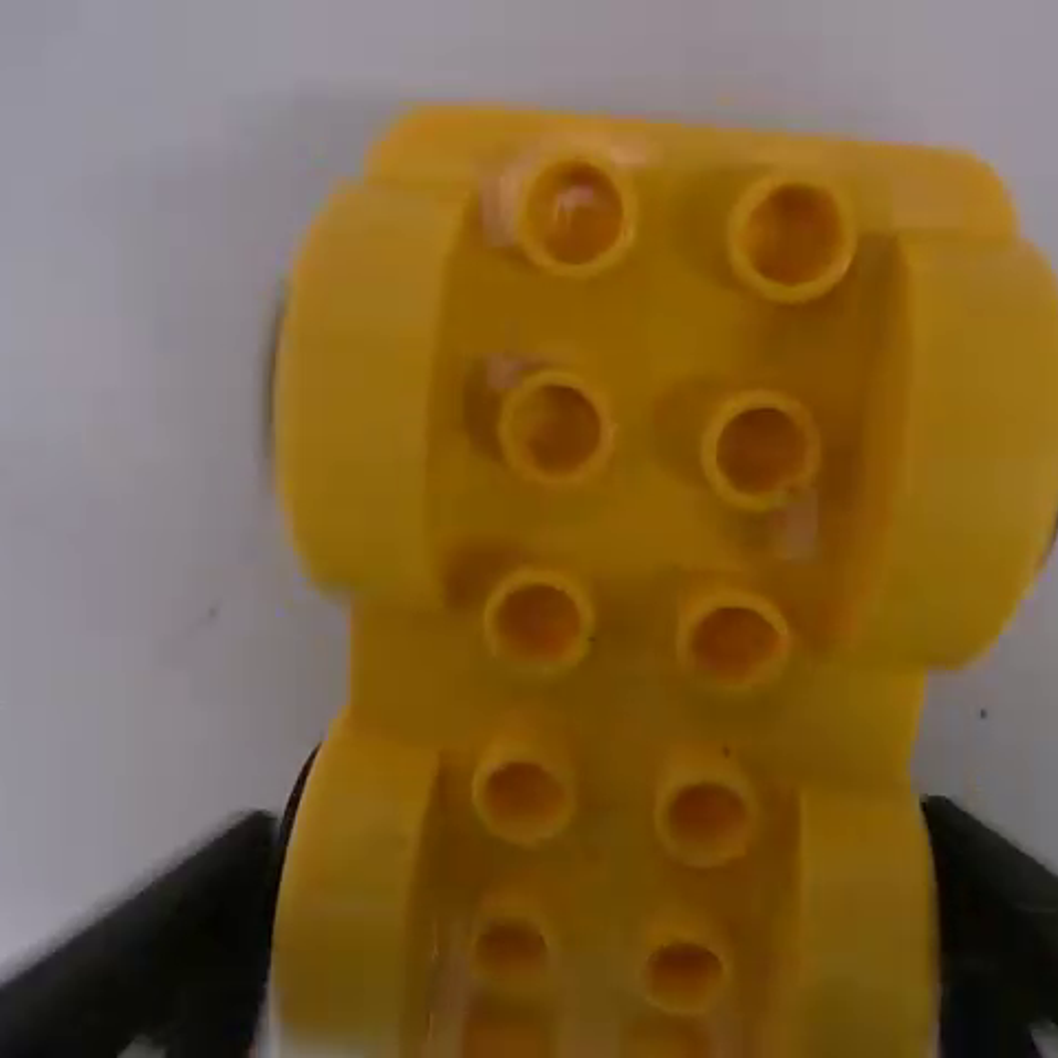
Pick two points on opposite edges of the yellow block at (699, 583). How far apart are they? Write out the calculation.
Physical span ≈ 5.5 cm
Edge pixels: (318, 583), (1028, 583)
Apparent span = 1028 - 318 = 710 px
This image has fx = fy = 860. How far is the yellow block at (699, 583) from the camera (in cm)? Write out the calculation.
Distance = focal length × physical span / apparent span = 860 × 5.5 / 710 = 6.7 cm
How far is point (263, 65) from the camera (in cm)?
8.6
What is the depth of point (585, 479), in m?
0.07
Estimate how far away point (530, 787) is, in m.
0.08
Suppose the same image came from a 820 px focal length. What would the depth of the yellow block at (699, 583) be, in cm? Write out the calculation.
Distance = focal length × physical span / apparent span = 820 × 5.5 / 710 = 6.4 cm
